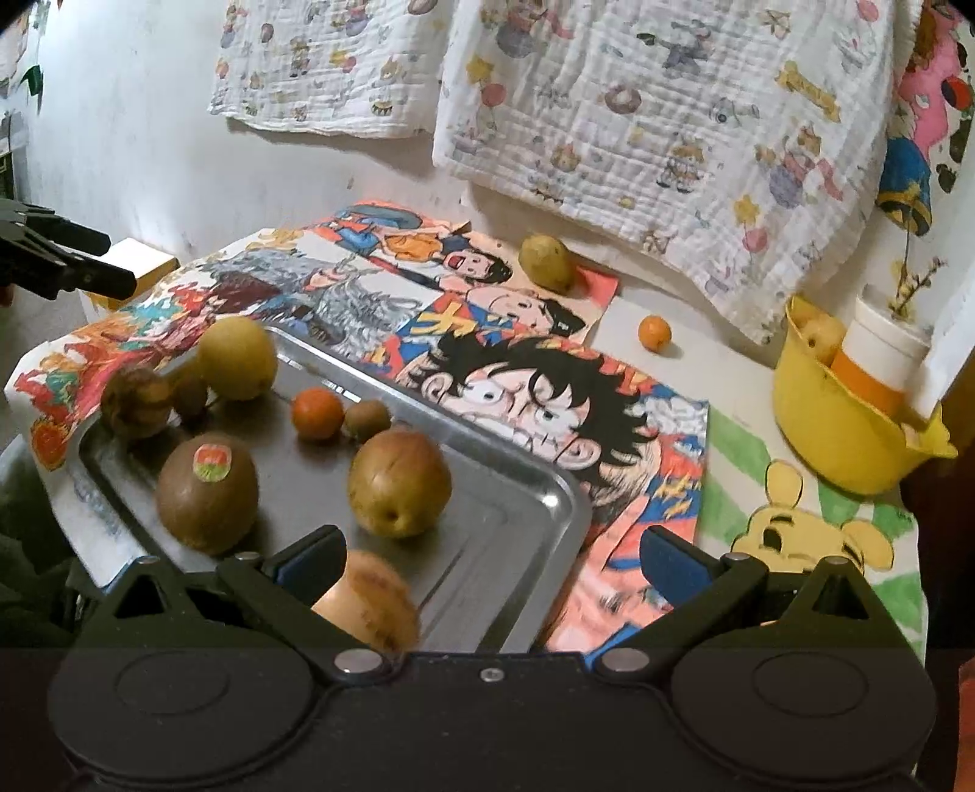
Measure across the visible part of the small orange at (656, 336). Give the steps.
Actual size ~ 3.7 cm
Edges: (641, 320), (667, 347)
Size in the image = sqrt((667 - 641)**2 + (347 - 320)**2) = 37 px
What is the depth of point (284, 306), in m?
0.361
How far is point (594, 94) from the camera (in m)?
0.365
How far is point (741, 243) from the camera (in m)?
0.374
